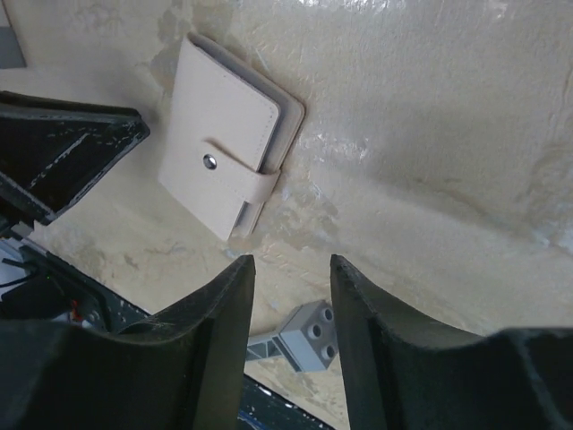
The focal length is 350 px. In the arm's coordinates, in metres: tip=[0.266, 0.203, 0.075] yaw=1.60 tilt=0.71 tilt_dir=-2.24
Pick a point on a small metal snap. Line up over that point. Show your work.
Small metal snap: pixel (209, 161)
Spot straight below the gripper: (350, 213)
Gap right in the image ≈ -0.078 m
Gap up in the image ≈ 0.023 m
Image right, in the arm's axes = (cos(yaw), sin(yaw)) = (cos(1.60), sin(1.60)) = (-0.029, 1.000)
Image up, in the arm's axes = (-sin(yaw), cos(yaw)) = (-1.000, -0.029)
Move = gap right · image right + gap up · image up = -0.078 · (-0.029, 1.000) + 0.023 · (-1.000, -0.029) = (-0.021, -0.079) m
Goal = tip + move = (0.266, 0.203) + (-0.021, -0.079) = (0.245, 0.124) m
Distance to move = √((-0.021)² + (-0.079)²) = 0.082 m
Lined up before moving (within 0.02 m)? 0.082 ≥ 0.02, so no
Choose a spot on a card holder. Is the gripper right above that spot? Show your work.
Card holder: pixel (234, 124)
Spot straight below the gripper: (350, 213)
Gap right in the image ≈ -0.061 m
Gap up in the image ≈ 0.045 m
Image right, in the arm's axes = (cos(yaw), sin(yaw)) = (cos(1.60), sin(1.60)) = (-0.029, 1.000)
Image up, in the arm's axes = (-sin(yaw), cos(yaw)) = (-1.000, -0.029)
Move = gap right · image right + gap up · image up = -0.061 · (-0.029, 1.000) + 0.045 · (-1.000, -0.029) = (-0.043, -0.062) m
Goal = tip + move = (0.266, 0.203) + (-0.043, -0.062) = (0.223, 0.141) m
Distance to move = √((-0.043)² + (-0.062)²) = 0.075 m
Lined up (within 0.02 m)? 0.075 ≥ 0.02, so no
